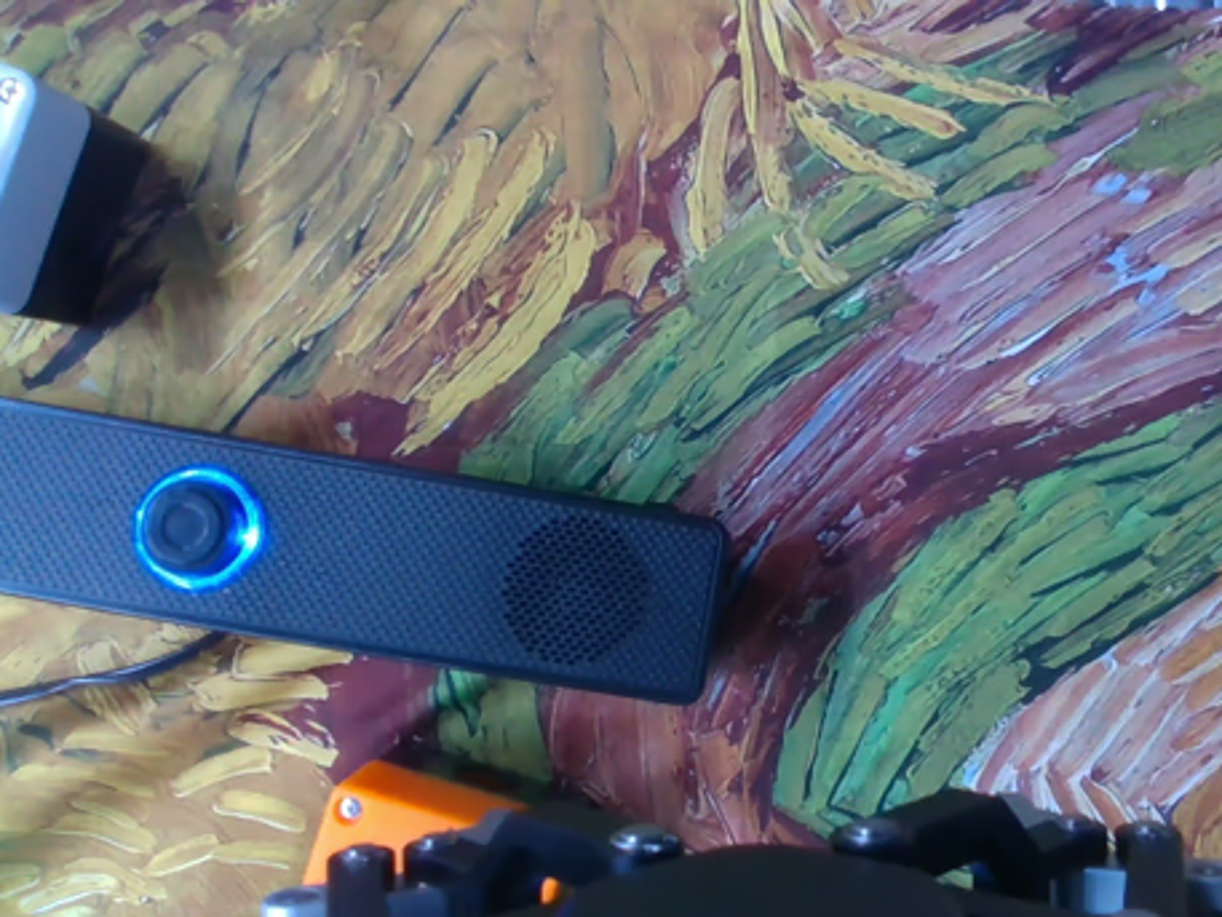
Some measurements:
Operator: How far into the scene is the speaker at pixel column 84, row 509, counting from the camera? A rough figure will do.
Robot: 364 millimetres
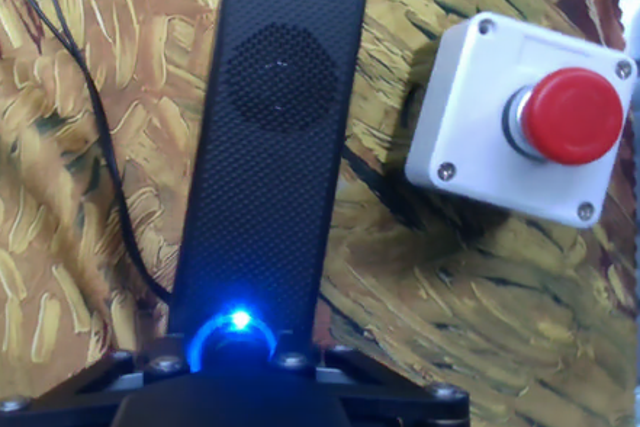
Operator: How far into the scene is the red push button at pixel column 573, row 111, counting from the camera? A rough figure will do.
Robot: 226 millimetres
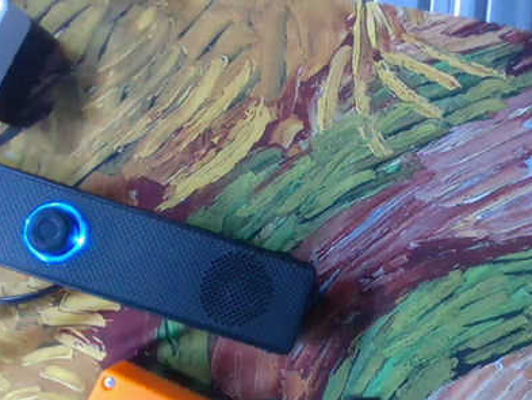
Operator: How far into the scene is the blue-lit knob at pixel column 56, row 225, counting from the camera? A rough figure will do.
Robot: 365 millimetres
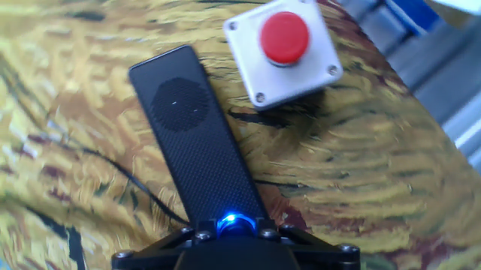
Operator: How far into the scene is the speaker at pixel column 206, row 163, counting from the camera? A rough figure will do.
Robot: 267 millimetres
